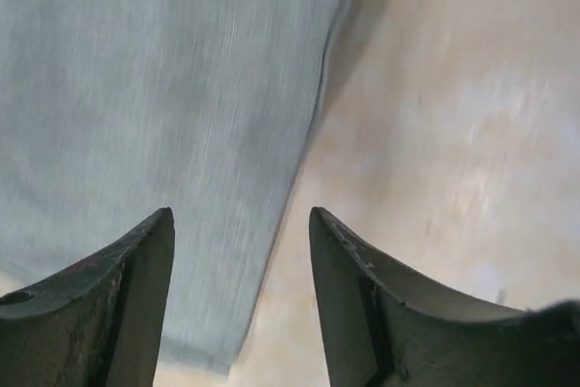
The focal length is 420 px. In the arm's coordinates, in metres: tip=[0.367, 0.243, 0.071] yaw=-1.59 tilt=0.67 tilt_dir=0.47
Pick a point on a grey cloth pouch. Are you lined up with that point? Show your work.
Grey cloth pouch: at (99, 49)
Going straight down, the gripper lands at: (281, 172)
Gap right in the image: about -0.093 m
Gap up in the image: about 0.053 m
Image right, in the arm's axes = (cos(yaw), sin(yaw)) = (cos(-1.59), sin(-1.59)) = (-0.019, -1.000)
Image up, in the arm's axes = (-sin(yaw), cos(yaw)) = (1.000, -0.019)
Move = gap right * image right + gap up * image up = -0.093 * (-0.019, -1.000) + 0.053 * (1.000, -0.019) = (0.055, 0.092) m
Target = tip + move = (0.367, 0.243) + (0.055, 0.092) = (0.422, 0.335) m
Length of the move = sqrt(0.055^2 + 0.092^2) = 0.107 m
Lined up (within 0.02 m)? 0.107 >= 0.02, so no
